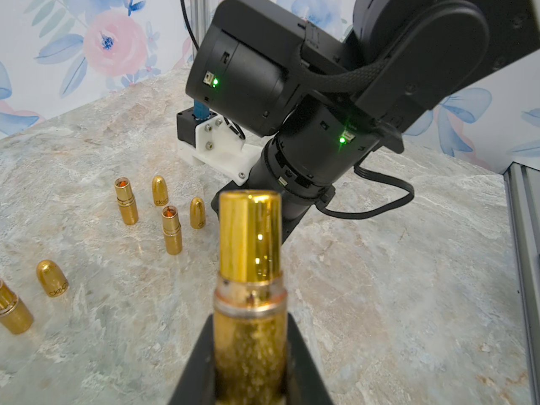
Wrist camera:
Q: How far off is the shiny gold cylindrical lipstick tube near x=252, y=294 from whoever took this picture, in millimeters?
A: 65 mm
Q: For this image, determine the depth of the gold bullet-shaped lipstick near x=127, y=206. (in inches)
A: 13.2 in
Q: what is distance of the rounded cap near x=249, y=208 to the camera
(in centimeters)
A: 6.9 cm
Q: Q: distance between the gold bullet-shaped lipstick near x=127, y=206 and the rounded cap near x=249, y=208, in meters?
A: 0.306 m
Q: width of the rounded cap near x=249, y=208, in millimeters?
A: 15 mm
